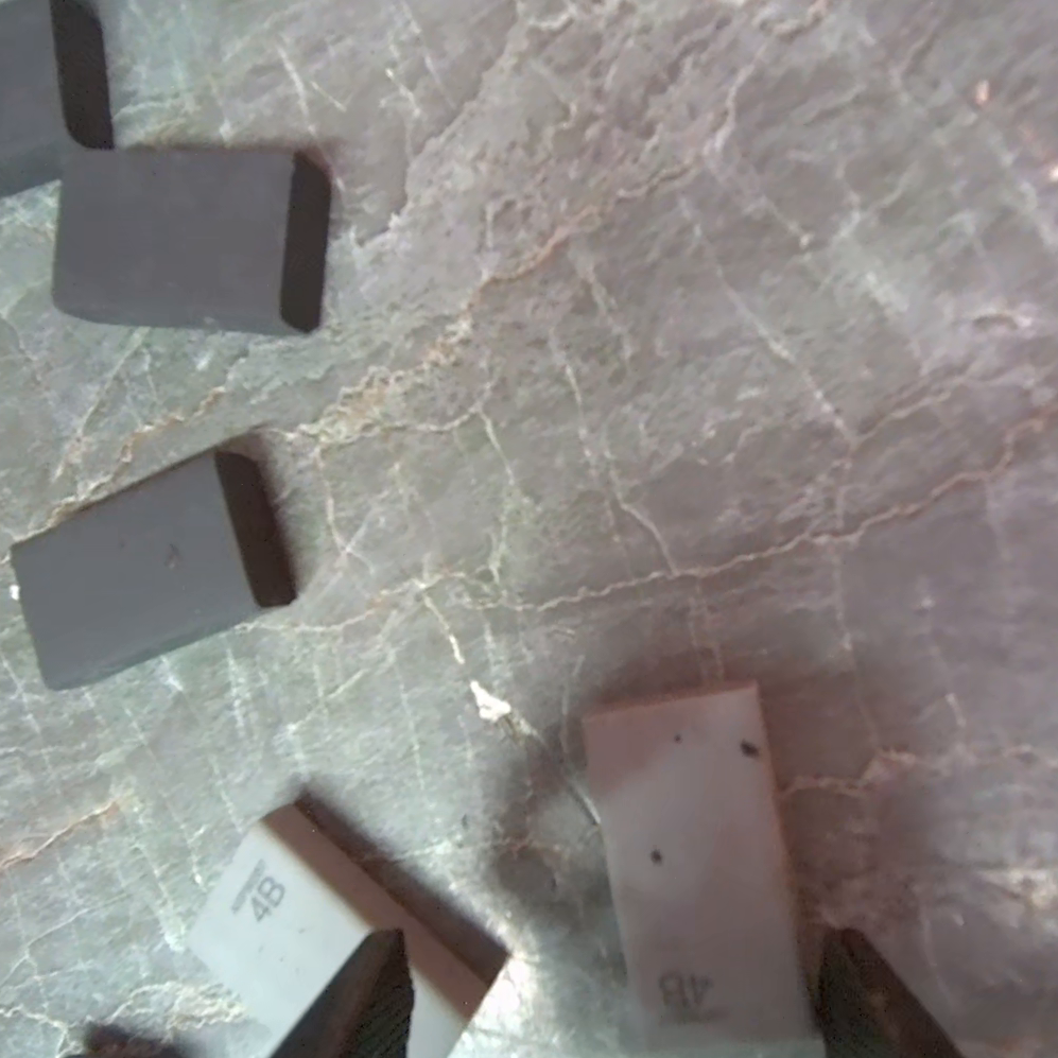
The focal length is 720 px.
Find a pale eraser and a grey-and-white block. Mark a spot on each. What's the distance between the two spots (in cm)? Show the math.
Pale eraser: pixel (679, 768), depth ~ 10.0 cm
Grey-and-white block: pixel (192, 233), depth ~ 11.3 cm
Offset across the image ~ 10.8 cm
Depth offset = 11.3 - 10.0 = 1.3 cm
Straight-line distance = sqrt(offset across the image**2 + depth offset**2) = sqrt(10.8**2 + 1.3**2) = 10.9 cm
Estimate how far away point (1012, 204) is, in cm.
9.7
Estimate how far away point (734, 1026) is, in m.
0.10
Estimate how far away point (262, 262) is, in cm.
11.1
